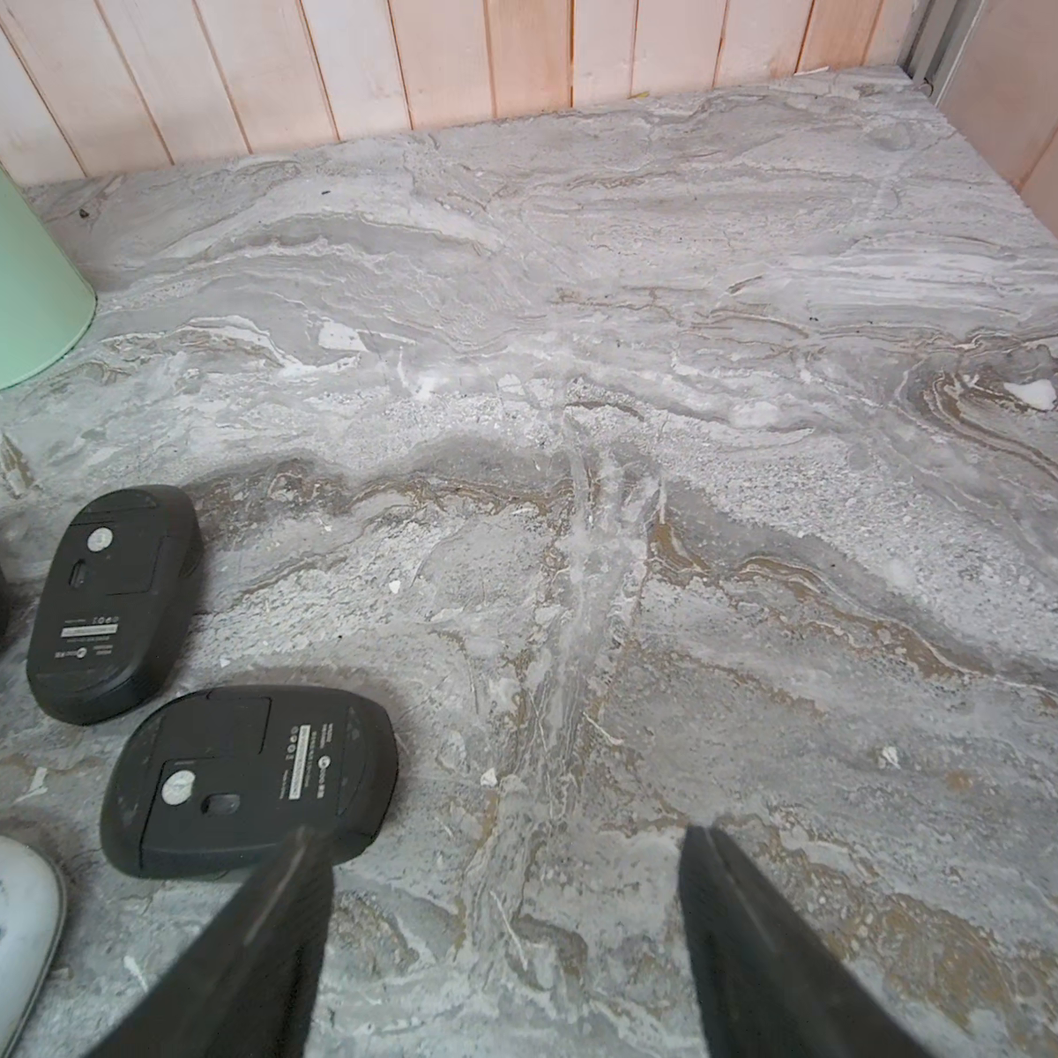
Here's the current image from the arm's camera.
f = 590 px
**Question:** How broad is the black plastic mouse at [123, 578] (cm)? No need to be exact.
**Answer:** 6 cm

